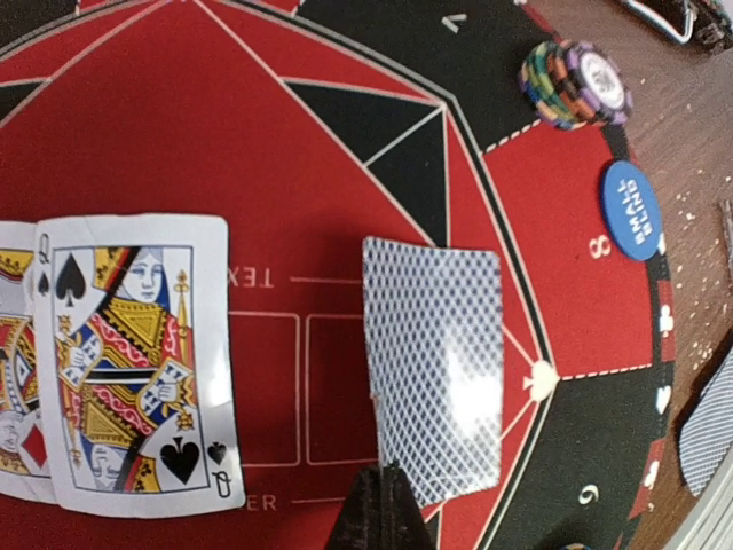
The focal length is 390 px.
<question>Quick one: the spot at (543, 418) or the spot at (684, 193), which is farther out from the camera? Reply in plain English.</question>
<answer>The spot at (684, 193) sits farther back.</answer>
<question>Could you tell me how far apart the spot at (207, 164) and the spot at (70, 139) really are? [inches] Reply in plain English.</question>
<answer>Around 2.0 in, point to point.</answer>
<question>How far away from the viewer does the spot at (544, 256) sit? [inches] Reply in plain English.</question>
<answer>It's roughly 5.4 in from the lens.</answer>
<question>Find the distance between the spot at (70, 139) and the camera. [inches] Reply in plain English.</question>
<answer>Roughly 3.5 in.</answer>
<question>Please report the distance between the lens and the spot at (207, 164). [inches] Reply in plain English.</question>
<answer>It's roughly 4.1 in from the lens.</answer>
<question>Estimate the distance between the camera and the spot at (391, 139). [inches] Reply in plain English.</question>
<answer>4.8 in or so.</answer>
